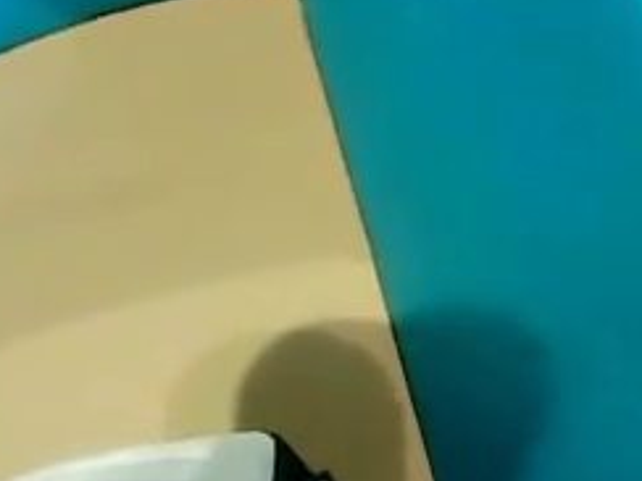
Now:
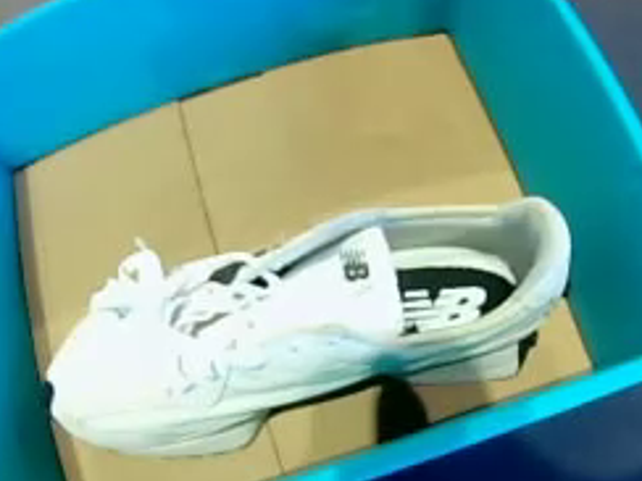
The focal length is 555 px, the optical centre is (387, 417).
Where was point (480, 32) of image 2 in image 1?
out of view
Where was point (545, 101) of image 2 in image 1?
[457, 97]
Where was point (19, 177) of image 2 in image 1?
out of view
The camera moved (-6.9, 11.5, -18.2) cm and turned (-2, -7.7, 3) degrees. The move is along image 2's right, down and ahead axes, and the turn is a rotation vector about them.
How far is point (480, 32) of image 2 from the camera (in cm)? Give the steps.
Same point in image 1: out of view, so can't triangulate
Estimated depth: about 30.8 cm
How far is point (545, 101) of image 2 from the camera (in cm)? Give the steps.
Same point in image 1: (457, 97)
Lens distortion: too large to triangulate
Estimated depth: about 27.7 cm
